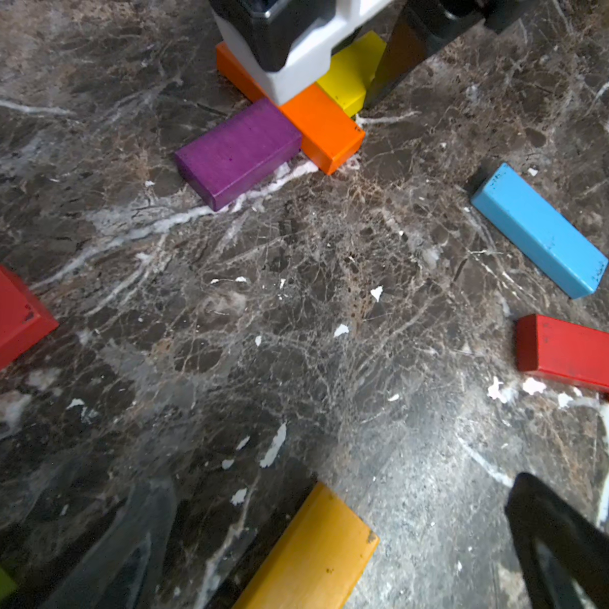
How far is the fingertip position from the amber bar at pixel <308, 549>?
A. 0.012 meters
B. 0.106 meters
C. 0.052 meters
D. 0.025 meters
C
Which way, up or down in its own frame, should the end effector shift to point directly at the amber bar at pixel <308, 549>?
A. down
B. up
A
